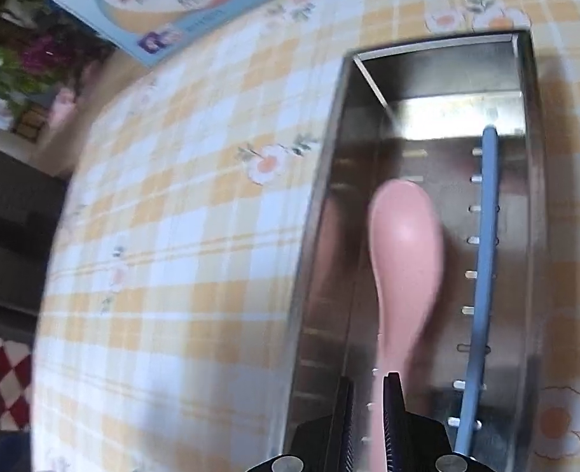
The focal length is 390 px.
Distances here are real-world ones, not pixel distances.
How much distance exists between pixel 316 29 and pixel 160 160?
0.575ft

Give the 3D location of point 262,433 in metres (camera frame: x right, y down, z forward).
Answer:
(-0.017, 0.101, 0.188)

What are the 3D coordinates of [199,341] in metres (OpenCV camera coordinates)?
(-0.058, 0.063, 0.236)

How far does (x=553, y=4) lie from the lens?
183mm

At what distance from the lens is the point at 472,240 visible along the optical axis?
16.3 cm

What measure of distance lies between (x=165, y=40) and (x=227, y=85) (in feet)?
0.870

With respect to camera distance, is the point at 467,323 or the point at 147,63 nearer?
the point at 467,323

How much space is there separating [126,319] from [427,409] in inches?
9.51

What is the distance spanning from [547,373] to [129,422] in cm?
27.5

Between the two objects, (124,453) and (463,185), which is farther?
(124,453)

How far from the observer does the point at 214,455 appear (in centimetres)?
20.1

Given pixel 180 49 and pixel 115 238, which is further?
pixel 180 49

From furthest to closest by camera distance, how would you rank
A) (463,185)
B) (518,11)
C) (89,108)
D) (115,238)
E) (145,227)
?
(89,108) → (115,238) → (145,227) → (518,11) → (463,185)

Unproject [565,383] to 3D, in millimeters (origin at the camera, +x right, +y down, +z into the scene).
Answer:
(106, 55, 117)

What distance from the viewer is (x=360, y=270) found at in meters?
0.188

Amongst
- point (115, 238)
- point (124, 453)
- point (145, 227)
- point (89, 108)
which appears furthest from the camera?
point (89, 108)

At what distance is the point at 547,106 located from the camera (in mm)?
163

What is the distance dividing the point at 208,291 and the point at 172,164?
139 mm

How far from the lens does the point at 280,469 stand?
0.070 metres

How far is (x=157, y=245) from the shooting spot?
0.981 feet

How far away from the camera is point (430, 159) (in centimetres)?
19.0

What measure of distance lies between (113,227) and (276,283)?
0.222 meters

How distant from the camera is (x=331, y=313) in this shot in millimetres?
168
